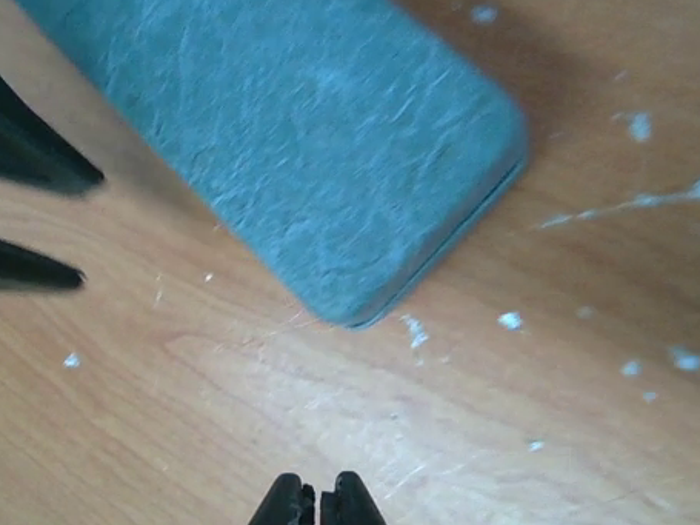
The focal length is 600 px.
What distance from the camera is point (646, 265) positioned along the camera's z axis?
0.15m

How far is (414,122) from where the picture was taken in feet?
0.44

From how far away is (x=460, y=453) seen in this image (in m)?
0.17

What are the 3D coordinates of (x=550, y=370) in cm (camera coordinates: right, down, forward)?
(5.2, 2.8, 15.8)

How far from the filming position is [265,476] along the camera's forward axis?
0.19 metres

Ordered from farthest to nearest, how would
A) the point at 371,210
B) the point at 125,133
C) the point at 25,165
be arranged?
the point at 125,133 > the point at 25,165 > the point at 371,210

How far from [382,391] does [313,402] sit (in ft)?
0.07

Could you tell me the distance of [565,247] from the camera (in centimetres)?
15.6

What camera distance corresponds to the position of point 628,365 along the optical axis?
5.96 inches

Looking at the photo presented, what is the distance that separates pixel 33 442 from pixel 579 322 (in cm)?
20.7

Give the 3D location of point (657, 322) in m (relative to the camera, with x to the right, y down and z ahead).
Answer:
(0.074, 0.015, 0.149)

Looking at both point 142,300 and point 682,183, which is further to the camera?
point 142,300

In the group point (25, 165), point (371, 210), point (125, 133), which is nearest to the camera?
point (371, 210)

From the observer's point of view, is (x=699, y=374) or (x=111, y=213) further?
(x=111, y=213)

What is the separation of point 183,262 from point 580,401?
0.13 meters

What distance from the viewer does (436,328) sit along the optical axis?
0.17m

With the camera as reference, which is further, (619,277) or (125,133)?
(125,133)

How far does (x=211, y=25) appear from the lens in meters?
0.15

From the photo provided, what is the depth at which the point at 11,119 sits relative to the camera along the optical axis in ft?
0.45

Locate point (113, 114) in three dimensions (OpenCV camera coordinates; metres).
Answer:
(-0.083, -0.052, 0.207)

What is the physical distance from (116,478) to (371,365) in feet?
0.37

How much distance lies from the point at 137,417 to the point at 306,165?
0.399 ft

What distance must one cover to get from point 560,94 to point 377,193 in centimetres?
5.6
